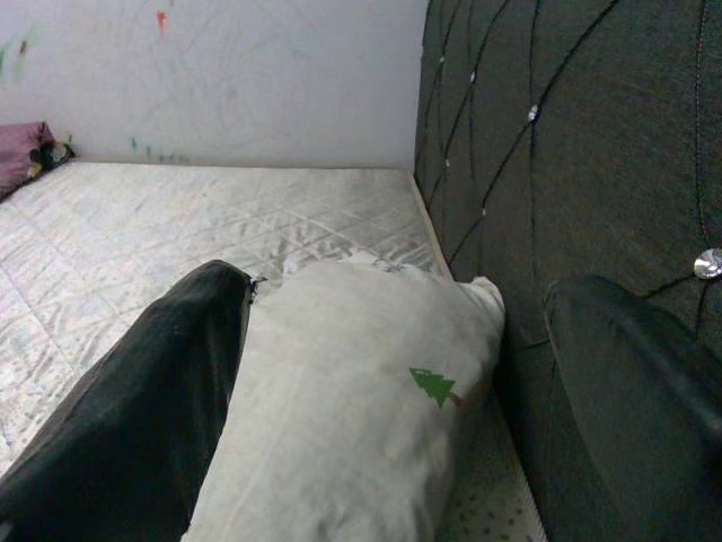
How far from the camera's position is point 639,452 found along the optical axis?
0.07 m

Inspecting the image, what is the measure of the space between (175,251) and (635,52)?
2.720 ft

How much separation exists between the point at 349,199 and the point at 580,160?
0.79 meters

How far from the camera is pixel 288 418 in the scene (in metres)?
0.38

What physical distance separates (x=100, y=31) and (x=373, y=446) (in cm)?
130.5

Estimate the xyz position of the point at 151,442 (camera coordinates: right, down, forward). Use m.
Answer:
(-0.028, 0.023, 0.061)

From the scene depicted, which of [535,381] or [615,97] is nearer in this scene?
[615,97]

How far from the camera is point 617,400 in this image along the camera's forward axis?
0.08 meters

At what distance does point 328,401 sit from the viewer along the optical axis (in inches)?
15.46

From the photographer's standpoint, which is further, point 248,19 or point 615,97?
point 248,19

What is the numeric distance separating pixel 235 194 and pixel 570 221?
0.92 meters

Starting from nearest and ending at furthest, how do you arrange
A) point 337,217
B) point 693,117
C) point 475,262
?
point 693,117 → point 475,262 → point 337,217

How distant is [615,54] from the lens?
1.184 feet

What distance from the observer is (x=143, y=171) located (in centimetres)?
128.4

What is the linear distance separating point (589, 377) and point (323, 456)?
304 mm

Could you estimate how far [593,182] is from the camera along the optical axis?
38.5cm

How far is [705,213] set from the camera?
270 millimetres

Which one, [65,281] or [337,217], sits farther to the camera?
[337,217]

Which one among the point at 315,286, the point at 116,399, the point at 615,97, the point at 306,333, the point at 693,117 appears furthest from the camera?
the point at 315,286

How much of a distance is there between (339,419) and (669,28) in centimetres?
36.7

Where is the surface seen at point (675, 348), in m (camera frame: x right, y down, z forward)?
(0.047, 0.012, 0.069)

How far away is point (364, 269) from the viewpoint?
24.54 inches

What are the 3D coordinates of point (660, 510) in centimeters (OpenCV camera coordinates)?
(4.4, 3.6, 6.9)
